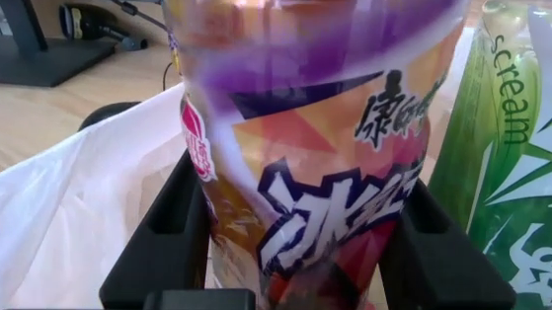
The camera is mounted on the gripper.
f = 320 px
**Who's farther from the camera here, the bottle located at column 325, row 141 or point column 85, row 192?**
point column 85, row 192

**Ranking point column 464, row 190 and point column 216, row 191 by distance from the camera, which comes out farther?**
point column 464, row 190

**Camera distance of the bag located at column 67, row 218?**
around 14.8 cm

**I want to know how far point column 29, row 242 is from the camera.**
around 13.0 cm

